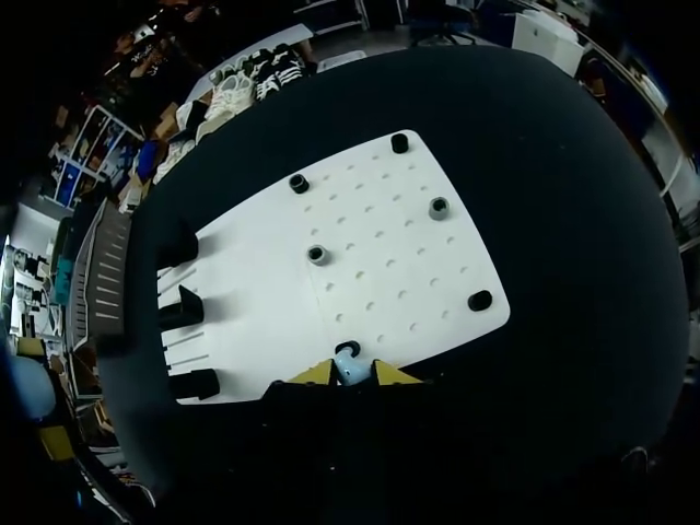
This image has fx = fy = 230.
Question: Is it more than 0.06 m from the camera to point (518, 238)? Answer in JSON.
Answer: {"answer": true}

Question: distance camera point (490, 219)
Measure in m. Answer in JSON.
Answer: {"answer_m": 0.135}

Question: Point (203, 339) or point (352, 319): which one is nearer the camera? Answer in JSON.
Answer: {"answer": "point (352, 319)"}

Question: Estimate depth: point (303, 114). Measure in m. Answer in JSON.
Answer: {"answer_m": 0.199}

